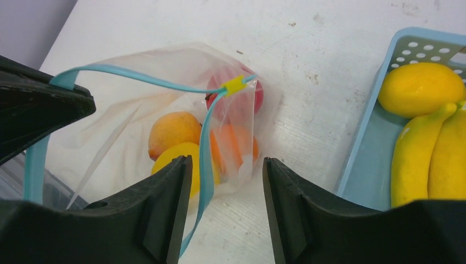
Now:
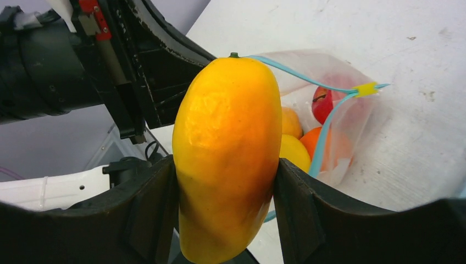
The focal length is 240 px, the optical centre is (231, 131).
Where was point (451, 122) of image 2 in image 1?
[333, 102]
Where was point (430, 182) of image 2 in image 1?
[325, 161]
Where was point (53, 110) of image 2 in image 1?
moved
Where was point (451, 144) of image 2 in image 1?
[336, 122]
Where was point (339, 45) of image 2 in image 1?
[229, 35]
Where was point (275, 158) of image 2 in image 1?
moved
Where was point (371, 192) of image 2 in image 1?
hidden
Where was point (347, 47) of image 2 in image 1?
[237, 37]
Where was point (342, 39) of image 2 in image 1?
[231, 28]
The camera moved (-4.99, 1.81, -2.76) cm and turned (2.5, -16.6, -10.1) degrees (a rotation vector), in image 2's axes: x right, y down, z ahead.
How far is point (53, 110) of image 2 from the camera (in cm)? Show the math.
Match in image 1: it moved, so can't triangulate
Depth ≈ 15.5 cm
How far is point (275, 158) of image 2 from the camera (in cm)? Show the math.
Match in image 1: it moved, so can't triangulate
Depth ≈ 12.1 cm
